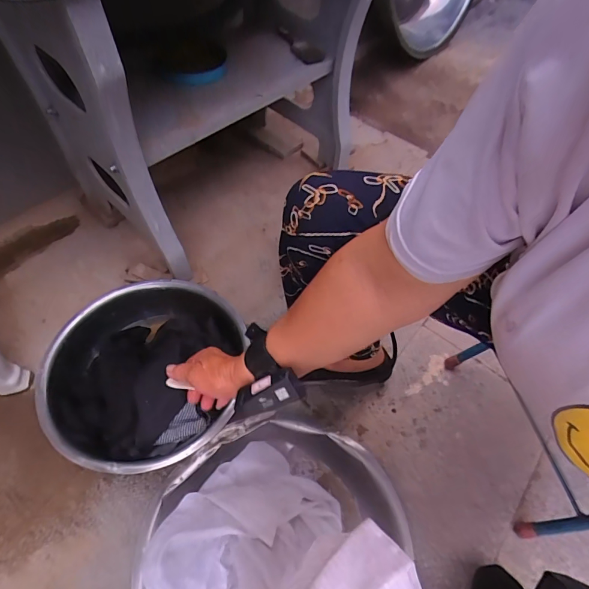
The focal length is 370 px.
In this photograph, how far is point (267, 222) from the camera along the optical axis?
0.914 metres

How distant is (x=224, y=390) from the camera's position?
0.420 m

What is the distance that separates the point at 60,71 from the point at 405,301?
617mm

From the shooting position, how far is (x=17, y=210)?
94.4 centimetres

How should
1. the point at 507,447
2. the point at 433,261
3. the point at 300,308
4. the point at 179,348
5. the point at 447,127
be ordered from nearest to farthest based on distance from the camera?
the point at 433,261
the point at 300,308
the point at 179,348
the point at 507,447
the point at 447,127

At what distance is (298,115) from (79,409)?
0.793 meters

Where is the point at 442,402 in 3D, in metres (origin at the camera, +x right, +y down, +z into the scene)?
(0.290, 0.210, 0.724)

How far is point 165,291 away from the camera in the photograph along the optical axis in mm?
731

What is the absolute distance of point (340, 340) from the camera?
0.353 meters

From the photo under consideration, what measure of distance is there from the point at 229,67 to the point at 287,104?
23.2cm

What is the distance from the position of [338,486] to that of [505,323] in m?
0.473

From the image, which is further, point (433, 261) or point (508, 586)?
point (508, 586)

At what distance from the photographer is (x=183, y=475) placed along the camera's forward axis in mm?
550

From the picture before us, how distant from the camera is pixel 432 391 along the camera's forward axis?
0.735 m

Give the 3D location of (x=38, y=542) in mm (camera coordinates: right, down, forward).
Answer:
(-397, 384, 575)

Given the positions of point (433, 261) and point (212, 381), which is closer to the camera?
point (433, 261)

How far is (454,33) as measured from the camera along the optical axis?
1.400m

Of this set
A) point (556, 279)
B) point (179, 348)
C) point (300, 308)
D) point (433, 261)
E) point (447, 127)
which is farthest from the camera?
point (447, 127)

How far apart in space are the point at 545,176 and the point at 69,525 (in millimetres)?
761

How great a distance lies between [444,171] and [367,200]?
0.483ft

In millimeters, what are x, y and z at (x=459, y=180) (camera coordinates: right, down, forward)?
(99, -68, 221)

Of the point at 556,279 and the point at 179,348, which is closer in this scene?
the point at 556,279

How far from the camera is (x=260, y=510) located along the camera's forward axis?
52.5 cm
